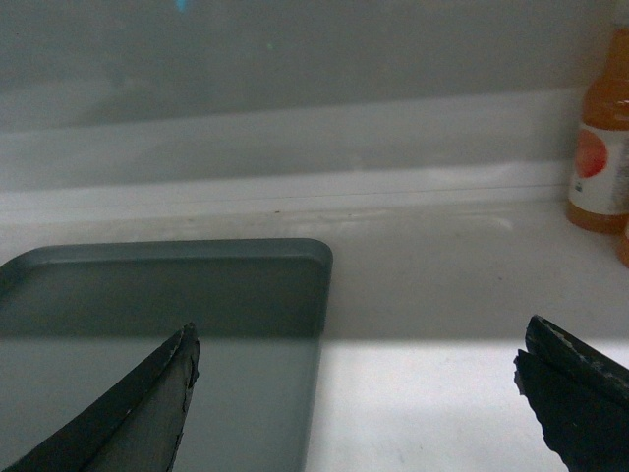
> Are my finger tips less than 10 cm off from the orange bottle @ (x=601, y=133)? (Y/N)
N.
